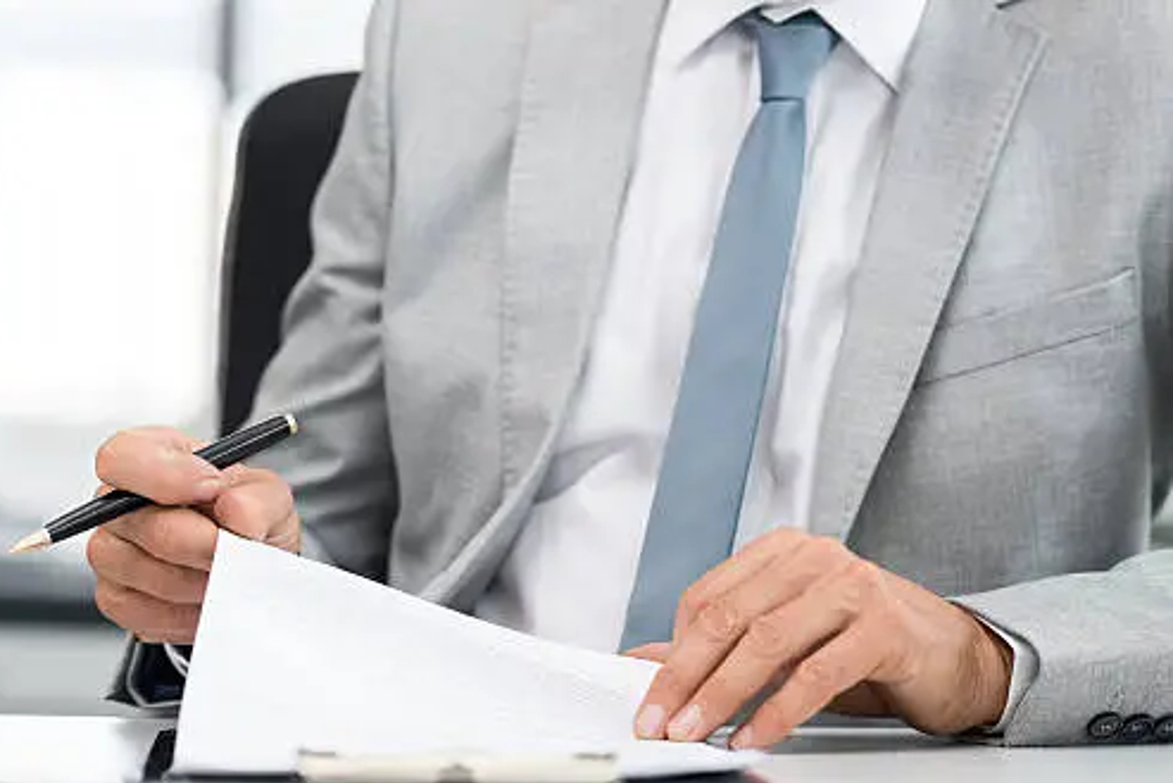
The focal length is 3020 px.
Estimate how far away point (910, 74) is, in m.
1.697
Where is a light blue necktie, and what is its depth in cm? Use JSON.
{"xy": [731, 339], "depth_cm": 166.1}
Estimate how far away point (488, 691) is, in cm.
124.9
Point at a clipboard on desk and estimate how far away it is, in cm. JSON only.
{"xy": [498, 772], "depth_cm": 116.2}
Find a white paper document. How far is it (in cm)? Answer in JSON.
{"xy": [393, 681], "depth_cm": 124.2}
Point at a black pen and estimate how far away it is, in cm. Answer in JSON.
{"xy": [134, 503], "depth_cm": 142.1}
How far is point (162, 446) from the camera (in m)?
1.426
